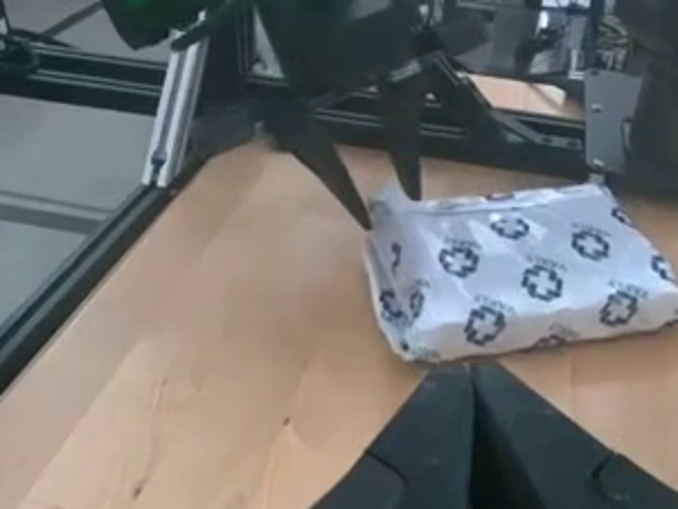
Question: What distance separates the spot at pixel (147, 296) from the camera, in mm? No need to be exact.
Answer: About 443 mm

Question: How far away from the viewer does the spot at pixel (59, 163) sit, in mm? No need to be exact.
Answer: About 2377 mm

Question: distance camera the packet at (528, 271)
Use mm. No need to be exact.
Answer: About 403 mm

